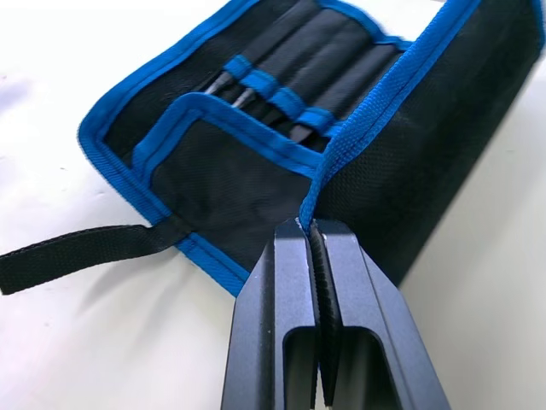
Please determine how far apart the tweezers at pixel <245, 97> and the spot at pixel <165, 199> are.
=> I'd say 0.064 m.
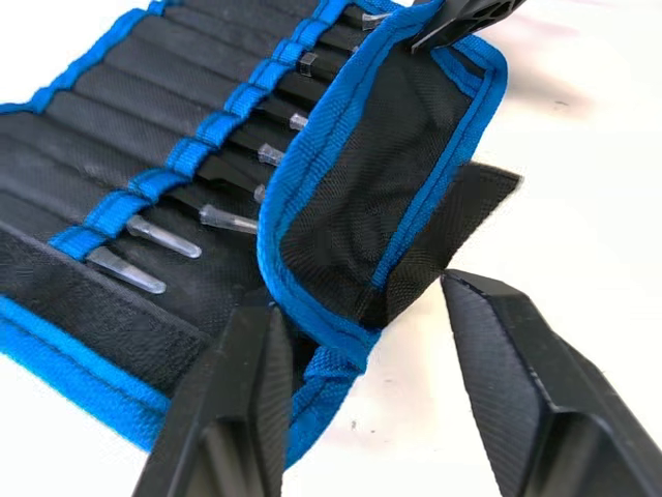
Please determine how far apart the spot at pixel <309, 122> and the black strap at pixel <455, 202> are.
=> I'd say 0.047 m.
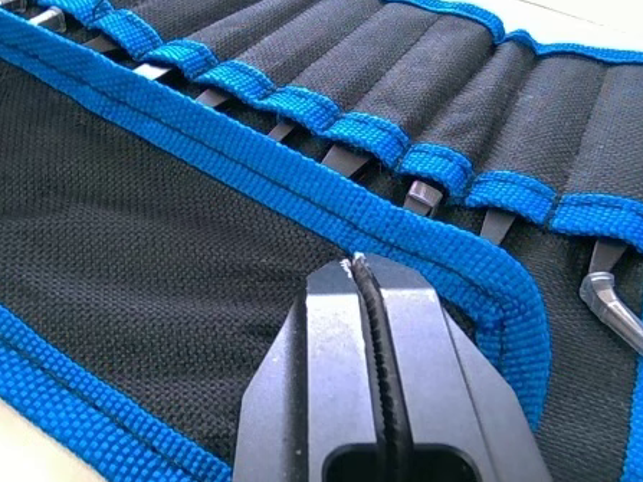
Please determine how far apart the spot at pixel <45, 39> and the slim dark metal tweezers at pixel <429, 196> are.
=> I'd say 0.098 m.
